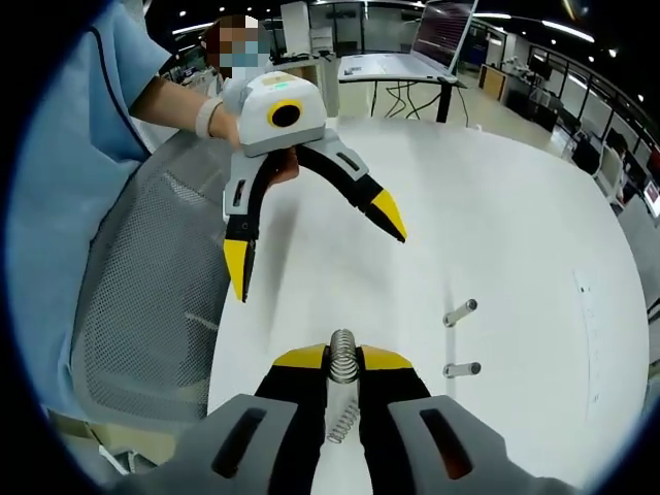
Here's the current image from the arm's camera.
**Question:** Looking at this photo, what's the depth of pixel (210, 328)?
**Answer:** Maybe 24.7 cm.

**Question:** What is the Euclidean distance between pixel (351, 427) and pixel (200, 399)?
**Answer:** 19.1 cm

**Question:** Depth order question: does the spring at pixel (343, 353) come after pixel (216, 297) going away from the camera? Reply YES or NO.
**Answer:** NO

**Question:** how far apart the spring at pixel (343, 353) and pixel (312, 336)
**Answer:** Somewhere around 12.1 cm.

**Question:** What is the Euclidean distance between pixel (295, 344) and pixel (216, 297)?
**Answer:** Around 14.2 cm.

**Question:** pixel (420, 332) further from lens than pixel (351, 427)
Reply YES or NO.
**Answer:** YES

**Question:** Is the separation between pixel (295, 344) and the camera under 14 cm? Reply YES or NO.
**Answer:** NO

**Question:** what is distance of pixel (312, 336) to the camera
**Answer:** I'd say 21.9 cm.

